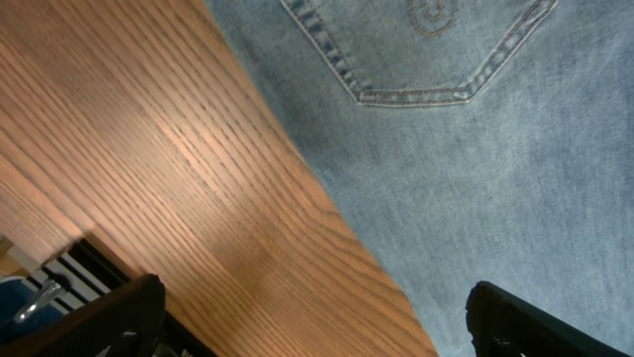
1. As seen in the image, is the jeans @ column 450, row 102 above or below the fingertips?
above
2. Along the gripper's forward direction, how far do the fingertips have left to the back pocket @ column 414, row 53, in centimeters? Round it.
13
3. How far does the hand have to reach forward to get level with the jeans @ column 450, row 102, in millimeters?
130
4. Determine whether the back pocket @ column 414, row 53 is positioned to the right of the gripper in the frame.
yes
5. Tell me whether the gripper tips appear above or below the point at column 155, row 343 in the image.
above
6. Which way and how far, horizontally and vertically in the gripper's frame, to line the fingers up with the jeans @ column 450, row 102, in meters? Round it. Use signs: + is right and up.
[0.08, 0.03]
